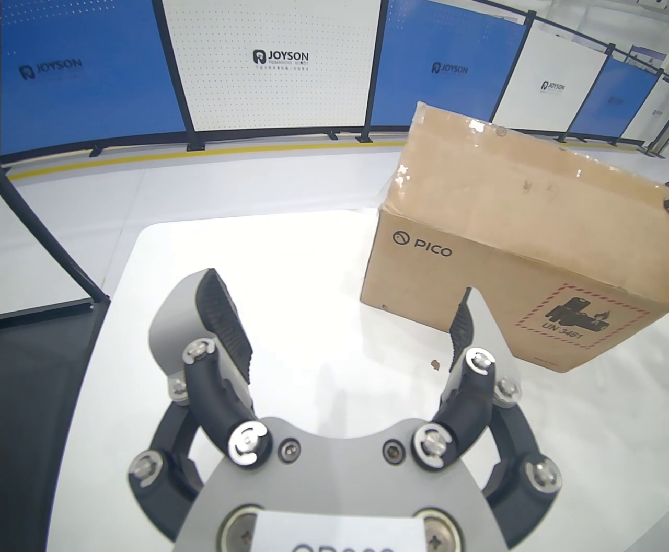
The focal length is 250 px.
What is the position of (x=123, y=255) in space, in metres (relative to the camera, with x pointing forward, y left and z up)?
(1.191, 1.080, 0.105)

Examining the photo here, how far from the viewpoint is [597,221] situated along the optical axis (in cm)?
25.4

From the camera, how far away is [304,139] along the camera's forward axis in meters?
2.284

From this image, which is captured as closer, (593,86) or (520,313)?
(520,313)

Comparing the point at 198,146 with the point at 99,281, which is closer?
the point at 99,281

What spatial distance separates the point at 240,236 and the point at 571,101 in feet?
14.007

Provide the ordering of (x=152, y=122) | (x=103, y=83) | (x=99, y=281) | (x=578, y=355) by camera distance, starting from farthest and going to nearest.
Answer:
1. (x=152, y=122)
2. (x=103, y=83)
3. (x=99, y=281)
4. (x=578, y=355)

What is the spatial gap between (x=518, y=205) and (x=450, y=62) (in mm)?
2724

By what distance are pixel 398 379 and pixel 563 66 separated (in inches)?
154.57

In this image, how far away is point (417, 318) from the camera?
1.168 ft

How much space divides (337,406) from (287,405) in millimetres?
57

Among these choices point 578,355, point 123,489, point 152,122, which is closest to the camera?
point 123,489

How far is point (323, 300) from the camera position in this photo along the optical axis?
0.377 meters

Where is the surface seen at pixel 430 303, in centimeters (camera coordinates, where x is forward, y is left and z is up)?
(32.6, -11.7, -3.5)

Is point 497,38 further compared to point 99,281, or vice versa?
point 497,38

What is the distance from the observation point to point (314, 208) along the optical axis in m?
1.610

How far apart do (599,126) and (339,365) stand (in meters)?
5.113

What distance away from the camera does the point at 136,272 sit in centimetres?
37.6

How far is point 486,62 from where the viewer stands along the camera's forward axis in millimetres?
2177

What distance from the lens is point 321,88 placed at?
1989mm

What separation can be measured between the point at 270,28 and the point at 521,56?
7.728 feet

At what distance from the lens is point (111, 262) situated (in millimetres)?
1157

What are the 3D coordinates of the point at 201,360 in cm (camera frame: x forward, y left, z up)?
(7.3, 4.1, -2.5)
